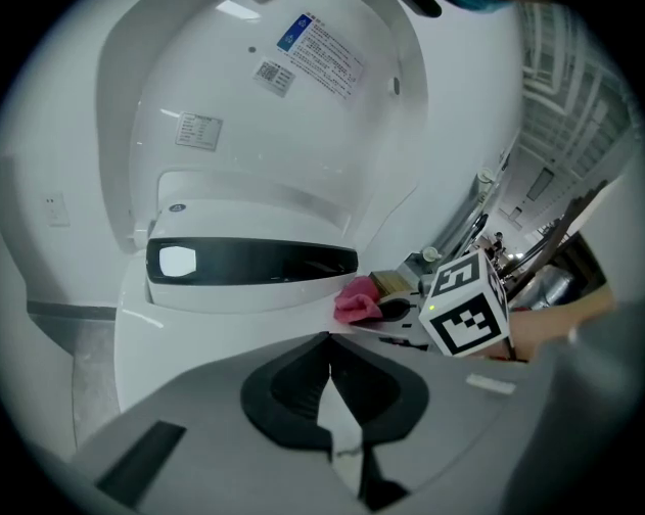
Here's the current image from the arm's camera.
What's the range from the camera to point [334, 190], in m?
0.258 metres

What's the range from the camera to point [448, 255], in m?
1.032 metres

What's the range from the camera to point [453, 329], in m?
0.105 metres

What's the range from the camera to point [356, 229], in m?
0.331 metres

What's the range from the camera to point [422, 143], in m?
0.223 metres

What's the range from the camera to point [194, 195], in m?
0.157 metres

